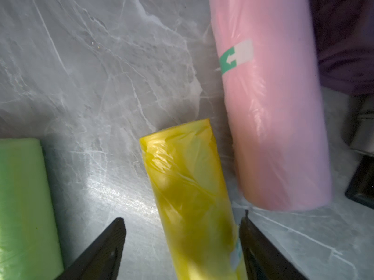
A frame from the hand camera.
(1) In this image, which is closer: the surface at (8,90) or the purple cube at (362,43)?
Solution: purple cube at (362,43)
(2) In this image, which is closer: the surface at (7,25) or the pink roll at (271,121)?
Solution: pink roll at (271,121)
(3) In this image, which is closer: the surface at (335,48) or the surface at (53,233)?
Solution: surface at (335,48)
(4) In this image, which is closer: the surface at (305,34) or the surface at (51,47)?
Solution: surface at (305,34)
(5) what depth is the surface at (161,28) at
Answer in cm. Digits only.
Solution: 12.1
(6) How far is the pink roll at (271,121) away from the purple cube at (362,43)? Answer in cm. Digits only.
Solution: 4.8
